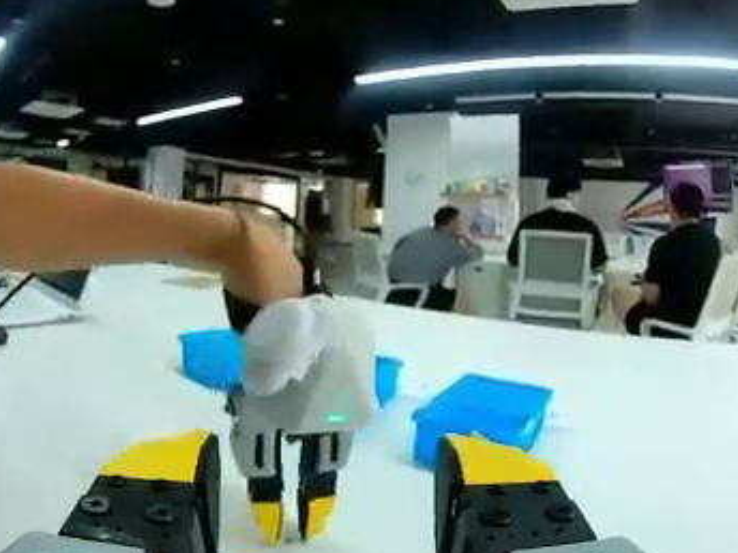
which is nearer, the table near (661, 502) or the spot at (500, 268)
The table near (661, 502).
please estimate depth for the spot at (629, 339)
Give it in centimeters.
97.1 centimeters.
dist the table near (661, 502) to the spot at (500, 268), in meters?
3.062 meters.
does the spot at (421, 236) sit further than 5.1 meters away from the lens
No.
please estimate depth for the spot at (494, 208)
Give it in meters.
4.062 meters.
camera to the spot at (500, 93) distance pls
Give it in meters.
4.627 meters.
